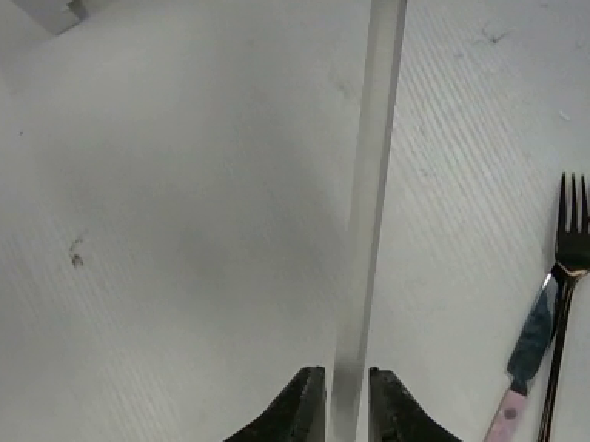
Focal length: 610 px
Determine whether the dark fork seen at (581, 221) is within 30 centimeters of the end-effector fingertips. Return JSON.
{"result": true}
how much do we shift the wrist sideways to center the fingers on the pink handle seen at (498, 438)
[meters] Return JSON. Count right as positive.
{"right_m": 0.085}
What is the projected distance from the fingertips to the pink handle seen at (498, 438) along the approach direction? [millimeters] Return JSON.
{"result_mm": 80}
